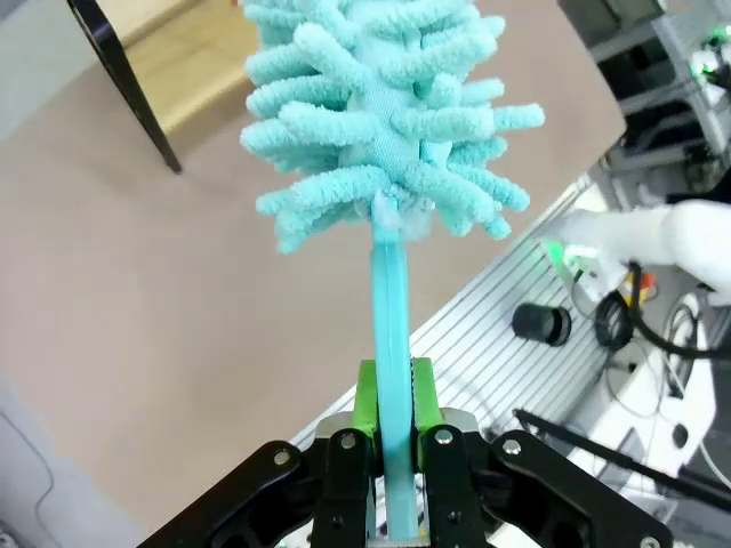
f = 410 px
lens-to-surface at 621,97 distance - 176.1 centimetres
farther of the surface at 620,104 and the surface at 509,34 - the surface at 620,104
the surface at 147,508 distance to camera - 49.0 centimetres
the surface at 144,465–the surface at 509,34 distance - 93.3 centimetres
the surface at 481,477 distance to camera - 9.7 centimetres
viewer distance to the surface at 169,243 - 49.4 centimetres
